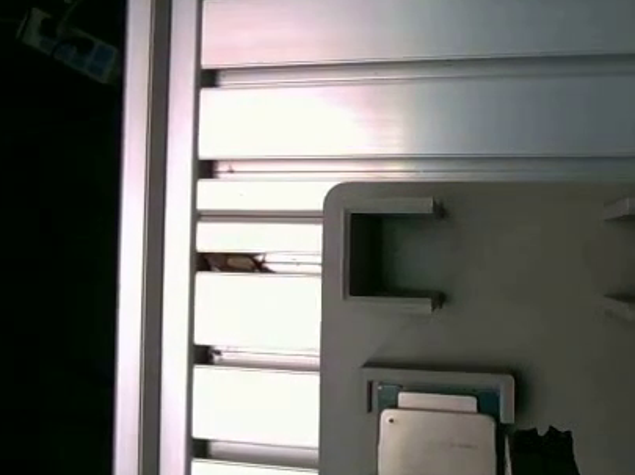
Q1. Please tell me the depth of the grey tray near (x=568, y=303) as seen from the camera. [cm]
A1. 21.7

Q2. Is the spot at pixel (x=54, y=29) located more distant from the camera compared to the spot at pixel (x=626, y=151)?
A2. Yes.

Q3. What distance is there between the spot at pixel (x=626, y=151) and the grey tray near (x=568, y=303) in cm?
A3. 6.0

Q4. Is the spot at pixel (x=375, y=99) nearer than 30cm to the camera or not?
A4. Yes.

